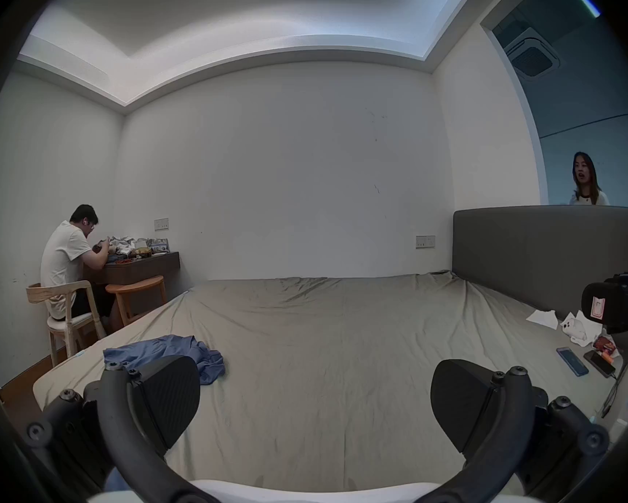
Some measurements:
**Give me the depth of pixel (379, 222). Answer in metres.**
It's roughly 1.44 m from the lens.

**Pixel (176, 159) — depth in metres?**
Depth: 1.41 m.

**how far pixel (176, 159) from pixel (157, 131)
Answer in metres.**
About 0.47 m apart.

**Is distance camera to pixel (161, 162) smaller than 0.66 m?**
No

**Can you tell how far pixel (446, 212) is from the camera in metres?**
Pixel (446, 212) sits about 1.42 m away.

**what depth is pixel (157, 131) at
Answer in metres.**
Roughly 1.37 m from the viewpoint.

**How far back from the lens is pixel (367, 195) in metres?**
Approximately 1.42 m.

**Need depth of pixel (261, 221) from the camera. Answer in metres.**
Approximately 1.46 m.

